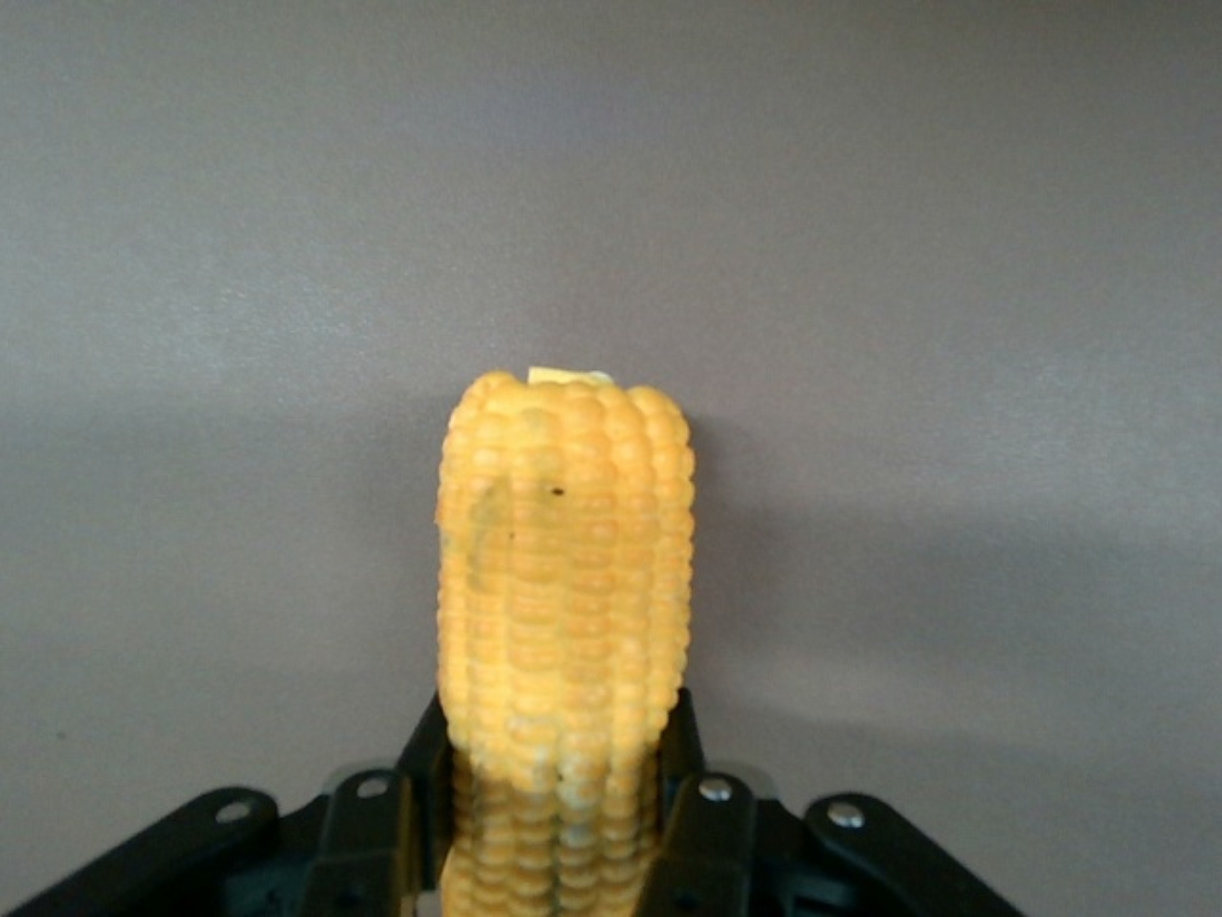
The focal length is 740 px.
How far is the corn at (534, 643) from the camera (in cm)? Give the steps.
True span ≈ 4.5 cm
Opposite edges: (440, 643), (686, 643)
Span in the image = 686 − 440 = 246 px
Depth = focal length × true span ÷ span in the image = 740 × 4.5 ÷ 246 = 13.5 cm
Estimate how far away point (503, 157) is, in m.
0.166
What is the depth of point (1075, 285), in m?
0.161
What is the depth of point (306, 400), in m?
0.169
